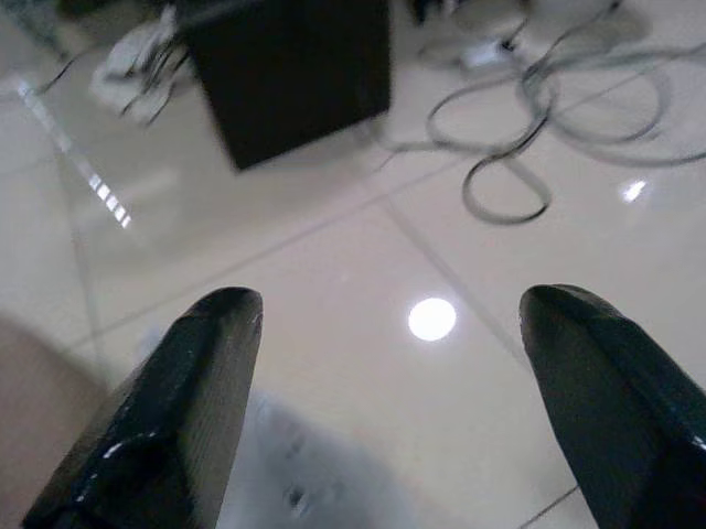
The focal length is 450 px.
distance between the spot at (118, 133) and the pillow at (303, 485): 86.5 cm.
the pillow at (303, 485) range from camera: 55.2 cm.
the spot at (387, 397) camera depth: 61.8 cm.
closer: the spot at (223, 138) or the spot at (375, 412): The spot at (375, 412).
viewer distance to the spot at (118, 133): 100.8 cm.
